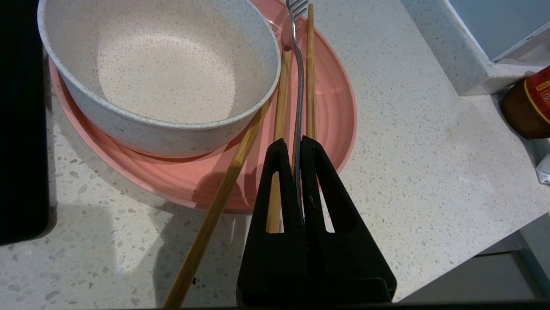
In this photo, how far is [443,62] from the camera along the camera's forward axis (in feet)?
1.154

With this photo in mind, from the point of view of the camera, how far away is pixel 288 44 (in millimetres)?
247

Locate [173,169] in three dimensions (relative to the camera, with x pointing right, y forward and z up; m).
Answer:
(-0.063, 0.173, -0.008)

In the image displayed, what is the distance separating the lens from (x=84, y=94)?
11.6 cm

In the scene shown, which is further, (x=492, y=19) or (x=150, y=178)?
(x=492, y=19)

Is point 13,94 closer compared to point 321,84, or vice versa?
point 13,94

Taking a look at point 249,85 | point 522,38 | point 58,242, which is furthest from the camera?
point 522,38

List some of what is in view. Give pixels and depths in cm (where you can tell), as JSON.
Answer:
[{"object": "large flat round pink plate", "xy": [331, 107], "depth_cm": 23.5}, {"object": "white speckled stone countertop", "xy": [408, 151]}]

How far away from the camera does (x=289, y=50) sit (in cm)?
24.7

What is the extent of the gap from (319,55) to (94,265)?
22.1cm

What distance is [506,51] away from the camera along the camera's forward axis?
0.326m

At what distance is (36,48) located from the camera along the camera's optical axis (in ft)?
0.561

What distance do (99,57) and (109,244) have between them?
115 millimetres

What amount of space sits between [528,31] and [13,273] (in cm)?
48.7

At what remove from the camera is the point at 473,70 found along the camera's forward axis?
13.28 inches

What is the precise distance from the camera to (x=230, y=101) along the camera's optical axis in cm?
20.4

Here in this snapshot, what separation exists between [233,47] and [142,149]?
0.338 feet

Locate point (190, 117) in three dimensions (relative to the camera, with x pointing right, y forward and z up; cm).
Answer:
(-5.6, 18.7, 2.7)
